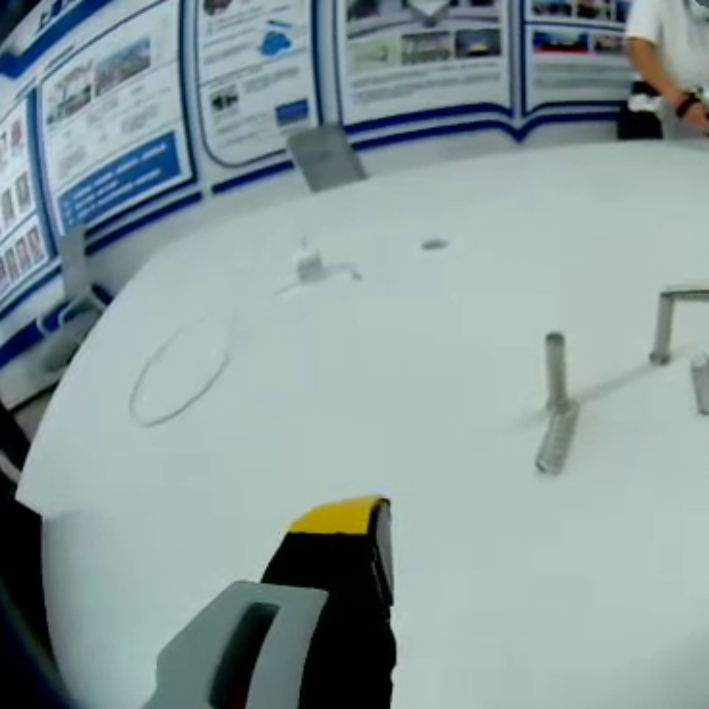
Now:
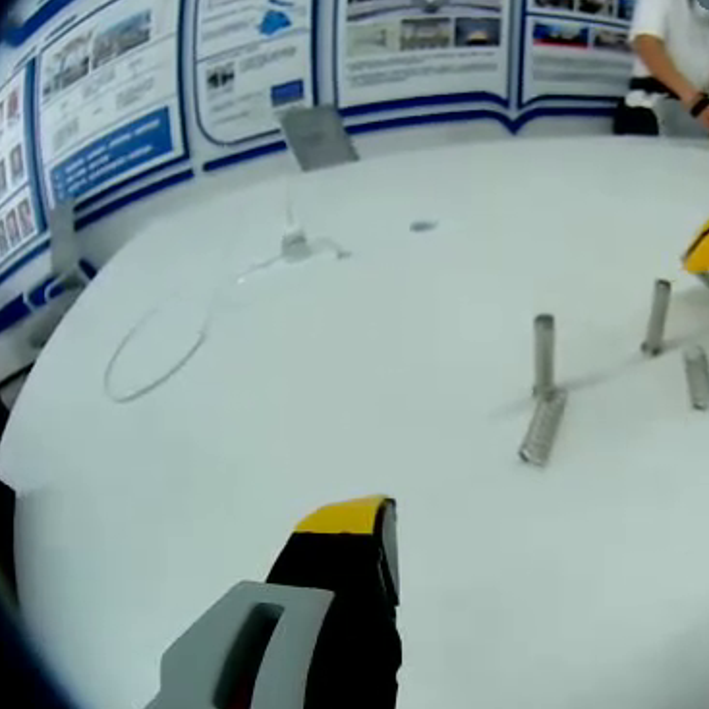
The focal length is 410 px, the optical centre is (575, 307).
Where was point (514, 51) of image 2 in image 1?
[516, 60]
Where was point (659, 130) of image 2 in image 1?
[663, 133]
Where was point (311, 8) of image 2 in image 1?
[311, 28]
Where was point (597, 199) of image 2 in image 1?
[604, 209]
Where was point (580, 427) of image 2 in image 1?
[592, 438]
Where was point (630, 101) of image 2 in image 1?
[633, 105]
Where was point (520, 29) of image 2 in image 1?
[520, 39]
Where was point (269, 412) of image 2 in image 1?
[293, 433]
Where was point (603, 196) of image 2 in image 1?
[609, 205]
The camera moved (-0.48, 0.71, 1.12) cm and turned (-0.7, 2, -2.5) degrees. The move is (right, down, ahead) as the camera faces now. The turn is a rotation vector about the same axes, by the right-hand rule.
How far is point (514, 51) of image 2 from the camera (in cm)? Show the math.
Same point in image 1: (516, 60)
Lens distortion: too large to triangulate
Depth by eye ≈ 197.5 cm
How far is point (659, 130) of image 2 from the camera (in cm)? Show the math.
Same point in image 1: (663, 133)
Lens distortion: too large to triangulate
Depth by eye ≈ 143.0 cm
